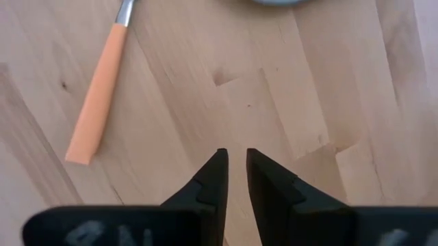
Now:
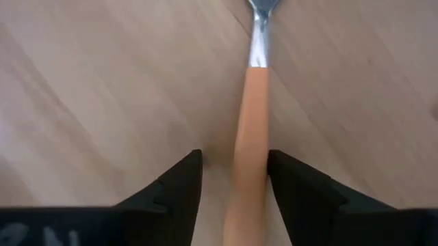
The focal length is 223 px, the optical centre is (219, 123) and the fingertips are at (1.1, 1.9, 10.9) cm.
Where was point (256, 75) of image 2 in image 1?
[116, 29]
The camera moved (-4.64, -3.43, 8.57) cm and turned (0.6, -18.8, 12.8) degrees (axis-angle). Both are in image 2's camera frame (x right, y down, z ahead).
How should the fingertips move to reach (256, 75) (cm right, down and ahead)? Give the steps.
Match in image 1: (116, 29)
Lens distortion: small
Corrected for the turn = (116, 29) rotated by (-0.6, 18.8, -12.8) degrees = (180, 56)
Disparity in x = 180 - 256 = -76 px
Pixels from centre = 180 - 219 = -39 px
Depth = (focal length * move right - pixels from centre * move ahead) / disparity = (223 * (-4.64) - (-39) * 8.57) / (-76) = (-1034.72 - (-334.23)) / (-76) = -700.49 / (-76) = 9.2 cm
Right of the camera = (x - centre x) * depth / focal length = (256 - 219) * 9.2 / 223 = 1.5 cm
Down from the camera = (y - centre y) * depth / focal length = (75 - 123) * 9.2 / 223 = -2.0 cm
From the fingertips = (right, down, depth) - fingertips = (1.5, -2.0, 9.2) - (1.1, 1.9, 10.9) = (0.4, -3.9, -1.7) cm
If I closed now, would that point be between the fingertips? no
